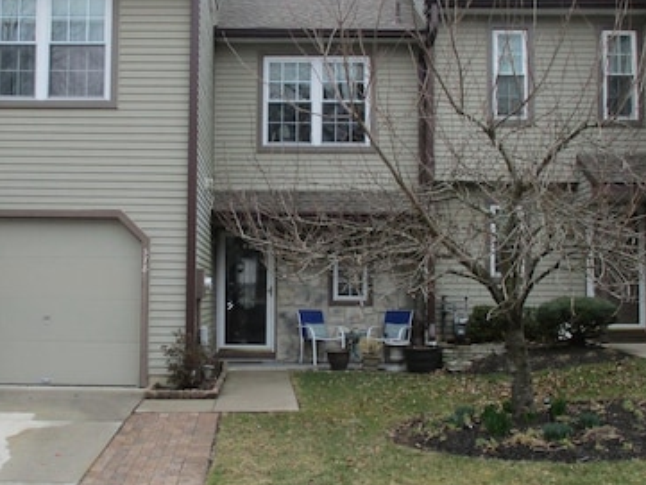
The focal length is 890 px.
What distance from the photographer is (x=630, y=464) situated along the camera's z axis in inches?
293

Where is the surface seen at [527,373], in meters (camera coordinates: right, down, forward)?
(1.93, 1.24, 8.68)

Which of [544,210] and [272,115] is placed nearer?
[544,210]

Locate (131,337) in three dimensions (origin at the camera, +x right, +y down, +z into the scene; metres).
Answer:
(-2.60, 1.29, 11.98)

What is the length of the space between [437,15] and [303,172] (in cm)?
333

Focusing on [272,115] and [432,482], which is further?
[272,115]

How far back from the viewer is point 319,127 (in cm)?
1524

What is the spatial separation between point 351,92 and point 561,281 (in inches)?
336

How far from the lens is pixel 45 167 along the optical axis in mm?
11944

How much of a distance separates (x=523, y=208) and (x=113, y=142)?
6.06 meters

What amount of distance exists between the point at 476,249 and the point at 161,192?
15.6 ft

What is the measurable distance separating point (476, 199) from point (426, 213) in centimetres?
225

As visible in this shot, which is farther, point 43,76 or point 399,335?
point 399,335

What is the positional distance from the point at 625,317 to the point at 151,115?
8971mm

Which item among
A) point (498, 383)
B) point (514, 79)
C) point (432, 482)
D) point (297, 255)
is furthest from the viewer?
point (514, 79)

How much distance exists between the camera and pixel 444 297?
15032mm

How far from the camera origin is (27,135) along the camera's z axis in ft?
39.2

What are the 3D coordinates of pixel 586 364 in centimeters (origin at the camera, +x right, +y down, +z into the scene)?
(377, 175, 1324)

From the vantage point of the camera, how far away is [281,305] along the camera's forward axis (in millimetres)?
15331

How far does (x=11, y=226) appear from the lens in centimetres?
1198

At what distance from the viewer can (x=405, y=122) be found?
15.2 meters

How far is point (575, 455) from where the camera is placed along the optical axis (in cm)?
774

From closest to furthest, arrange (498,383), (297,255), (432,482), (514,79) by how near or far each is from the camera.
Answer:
1. (432,482)
2. (297,255)
3. (498,383)
4. (514,79)
